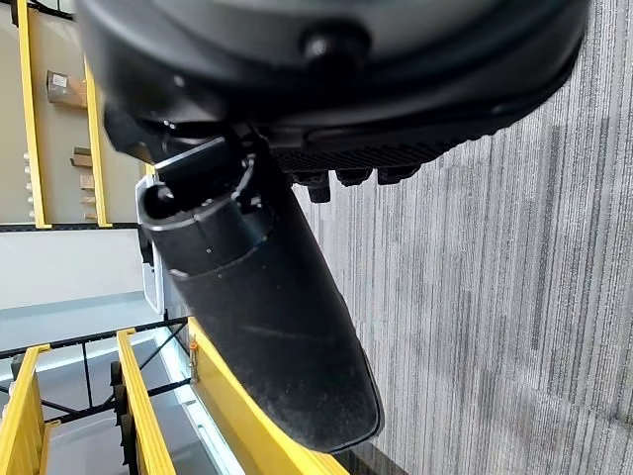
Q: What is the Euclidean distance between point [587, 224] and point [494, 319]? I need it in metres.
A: The vector from point [587, 224] to point [494, 319] has a length of 0.243m.
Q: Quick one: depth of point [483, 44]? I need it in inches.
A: Along the camera's viewing axis, point [483, 44] is 2.0in out.
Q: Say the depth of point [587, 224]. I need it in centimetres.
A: In camera coordinates, point [587, 224] has a depth of 50.2cm.
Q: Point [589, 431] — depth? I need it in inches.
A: From where the picture was taken, point [589, 431] is about 20.1in away.
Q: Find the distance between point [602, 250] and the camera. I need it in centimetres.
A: Along the camera's viewing axis, point [602, 250] is 48.6cm out.
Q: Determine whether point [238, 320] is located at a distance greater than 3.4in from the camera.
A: No.
